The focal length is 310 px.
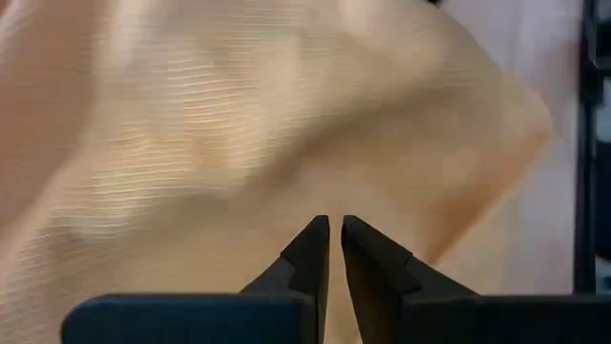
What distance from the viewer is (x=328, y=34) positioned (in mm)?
179

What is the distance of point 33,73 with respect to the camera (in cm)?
14.9

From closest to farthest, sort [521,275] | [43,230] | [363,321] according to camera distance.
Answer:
1. [363,321]
2. [43,230]
3. [521,275]

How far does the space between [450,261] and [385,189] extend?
5.9 cm

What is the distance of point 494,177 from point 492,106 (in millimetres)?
49

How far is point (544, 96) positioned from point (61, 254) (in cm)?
32.3

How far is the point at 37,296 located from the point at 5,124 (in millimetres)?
81

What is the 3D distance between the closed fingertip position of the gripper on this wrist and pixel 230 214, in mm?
75

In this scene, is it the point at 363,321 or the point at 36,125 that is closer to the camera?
the point at 363,321

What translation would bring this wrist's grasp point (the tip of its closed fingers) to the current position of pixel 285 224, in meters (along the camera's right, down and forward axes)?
(-0.022, 0.008, 0.060)

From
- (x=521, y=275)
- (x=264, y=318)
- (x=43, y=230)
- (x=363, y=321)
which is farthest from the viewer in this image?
(x=521, y=275)

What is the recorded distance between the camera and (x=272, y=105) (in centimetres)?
16.7

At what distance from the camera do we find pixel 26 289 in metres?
0.13

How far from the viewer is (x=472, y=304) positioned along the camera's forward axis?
0.04 meters

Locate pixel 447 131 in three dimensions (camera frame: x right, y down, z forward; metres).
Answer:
(0.091, -0.028, 0.201)

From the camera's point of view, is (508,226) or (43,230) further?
(508,226)

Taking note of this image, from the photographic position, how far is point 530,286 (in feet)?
0.66

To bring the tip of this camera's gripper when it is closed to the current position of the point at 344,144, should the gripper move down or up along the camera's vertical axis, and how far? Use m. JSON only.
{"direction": "up", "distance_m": 0.037}

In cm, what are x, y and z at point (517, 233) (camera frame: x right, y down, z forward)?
(14.1, 3.9, 20.6)

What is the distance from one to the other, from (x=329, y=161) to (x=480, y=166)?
4.04 inches

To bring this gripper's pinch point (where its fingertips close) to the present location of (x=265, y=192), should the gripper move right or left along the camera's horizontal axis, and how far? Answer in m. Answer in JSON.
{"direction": "left", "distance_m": 0.033}

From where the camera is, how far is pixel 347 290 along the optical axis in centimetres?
16.9

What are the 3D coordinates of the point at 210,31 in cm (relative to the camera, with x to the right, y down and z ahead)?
(-5.3, -7.7, 16.5)

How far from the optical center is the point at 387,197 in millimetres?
189

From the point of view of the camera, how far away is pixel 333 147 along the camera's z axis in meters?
0.18

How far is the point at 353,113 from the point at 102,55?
0.14 m

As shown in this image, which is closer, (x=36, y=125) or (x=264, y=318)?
(x=264, y=318)
